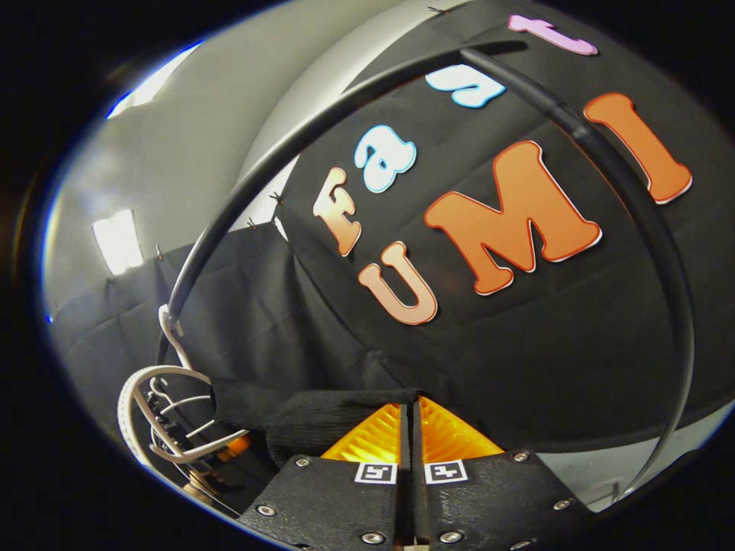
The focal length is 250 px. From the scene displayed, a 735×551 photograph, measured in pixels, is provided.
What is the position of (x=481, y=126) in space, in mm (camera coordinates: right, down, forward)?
(281, -454, 480)

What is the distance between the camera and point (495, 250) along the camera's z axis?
0.579 metres

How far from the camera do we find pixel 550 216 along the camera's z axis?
442 mm

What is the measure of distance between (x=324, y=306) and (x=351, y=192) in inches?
27.28

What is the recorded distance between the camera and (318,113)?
12.7cm

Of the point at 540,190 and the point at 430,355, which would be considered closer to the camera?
the point at 540,190

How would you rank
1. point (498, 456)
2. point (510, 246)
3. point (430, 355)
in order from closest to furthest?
point (498, 456) → point (510, 246) → point (430, 355)

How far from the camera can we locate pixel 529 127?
1.284ft

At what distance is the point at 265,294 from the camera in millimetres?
1183

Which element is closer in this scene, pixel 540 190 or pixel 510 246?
pixel 540 190

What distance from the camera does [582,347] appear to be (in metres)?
0.449

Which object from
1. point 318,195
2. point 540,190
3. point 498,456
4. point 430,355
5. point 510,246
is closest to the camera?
point 498,456

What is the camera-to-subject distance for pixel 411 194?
2.361 feet

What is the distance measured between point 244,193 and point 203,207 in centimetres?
277.4

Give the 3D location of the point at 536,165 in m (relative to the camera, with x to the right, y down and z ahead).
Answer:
(0.387, -0.306, 0.423)

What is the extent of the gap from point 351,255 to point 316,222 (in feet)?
0.983

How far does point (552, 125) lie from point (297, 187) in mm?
1212

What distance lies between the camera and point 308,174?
44.31 inches

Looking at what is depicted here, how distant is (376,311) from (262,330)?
1.797ft

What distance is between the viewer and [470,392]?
827 mm

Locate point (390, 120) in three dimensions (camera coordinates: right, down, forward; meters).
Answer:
(0.053, -0.605, 0.682)

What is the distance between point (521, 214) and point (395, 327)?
0.695m

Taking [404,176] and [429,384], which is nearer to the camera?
[404,176]
